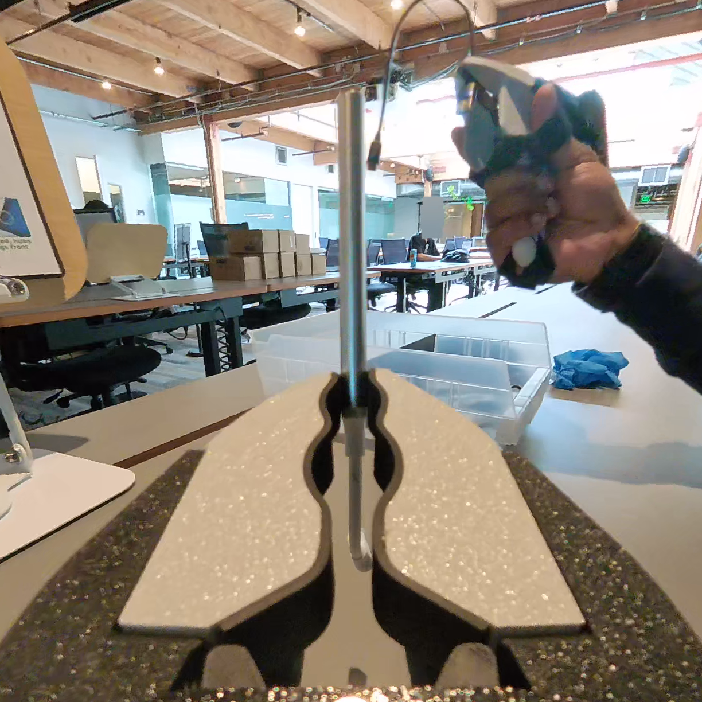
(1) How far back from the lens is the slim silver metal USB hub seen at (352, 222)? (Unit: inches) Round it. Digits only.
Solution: 5
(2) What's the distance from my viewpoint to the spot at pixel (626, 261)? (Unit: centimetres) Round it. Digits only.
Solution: 38
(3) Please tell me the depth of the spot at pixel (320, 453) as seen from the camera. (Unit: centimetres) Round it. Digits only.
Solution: 10
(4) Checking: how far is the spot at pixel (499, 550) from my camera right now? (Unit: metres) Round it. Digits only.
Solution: 0.07
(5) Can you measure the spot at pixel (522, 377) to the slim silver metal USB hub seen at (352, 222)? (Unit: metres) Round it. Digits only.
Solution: 0.48
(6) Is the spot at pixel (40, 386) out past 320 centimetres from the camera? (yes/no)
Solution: no
